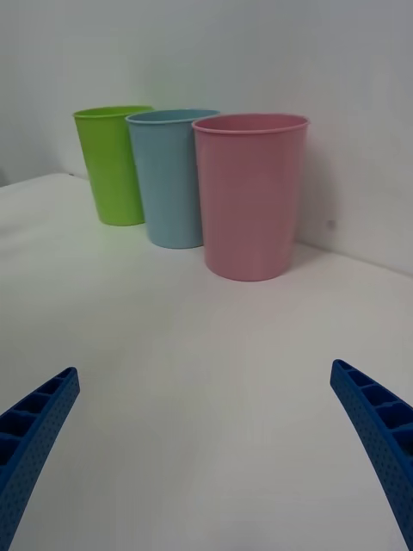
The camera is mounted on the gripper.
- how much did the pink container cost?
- Can't tell its price from the photo.
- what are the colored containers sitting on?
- a white surface
- which one is more distant the spot at pixel column 307, row 368 or the pink bin located at column 250, row 195
- the pink bin located at column 250, row 195
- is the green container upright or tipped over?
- It's standing upright.
